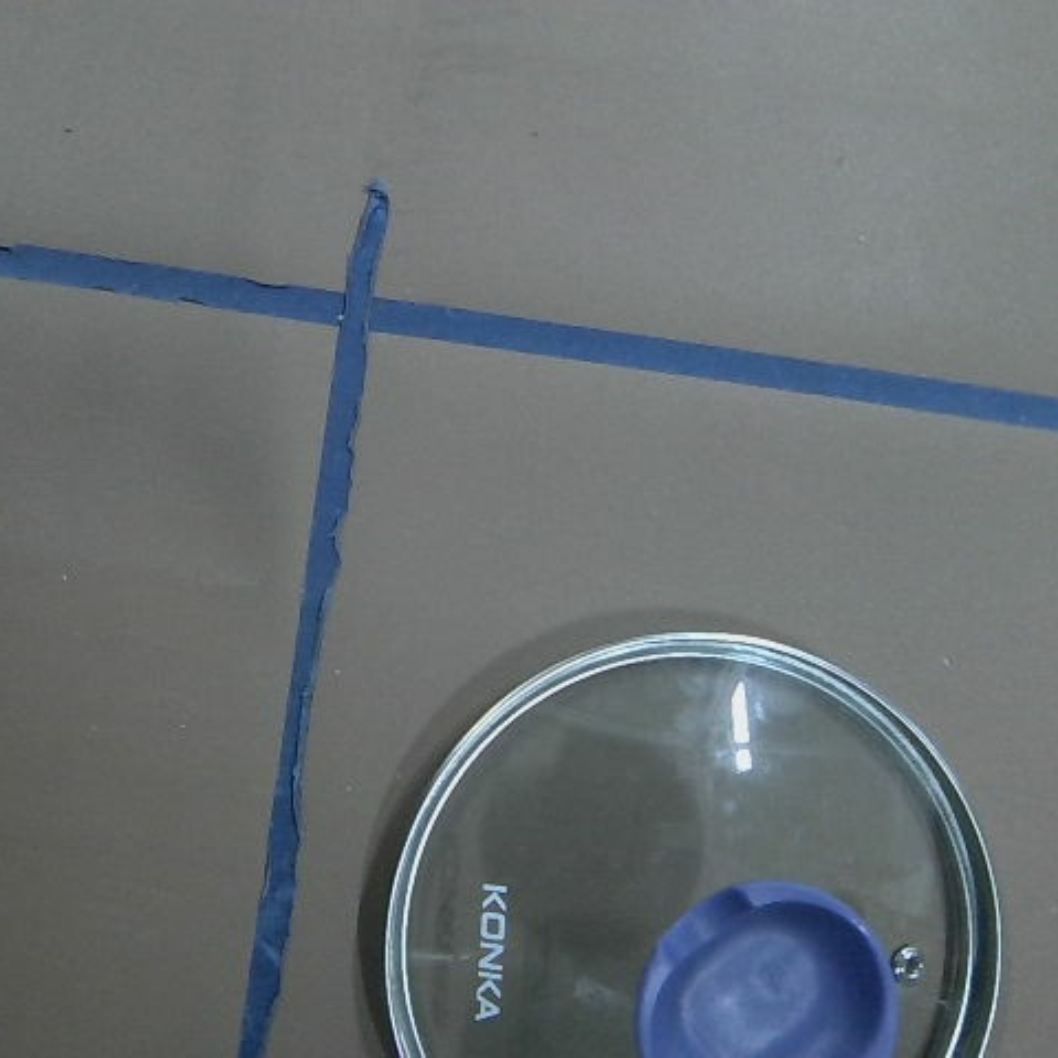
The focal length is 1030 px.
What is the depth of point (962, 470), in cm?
30.4
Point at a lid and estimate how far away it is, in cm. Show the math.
Pixel: (693, 847)
Endpoints: (406, 846), (981, 846)
Span in pixels = 981 - 406 = 575 px
Physical span ≈ 16.6 cm
Depth = focal length · physical span / span in pixels = 1030 · 16.6 / 575 = 29.7 cm
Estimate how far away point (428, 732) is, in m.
0.291
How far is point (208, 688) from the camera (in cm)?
28.8
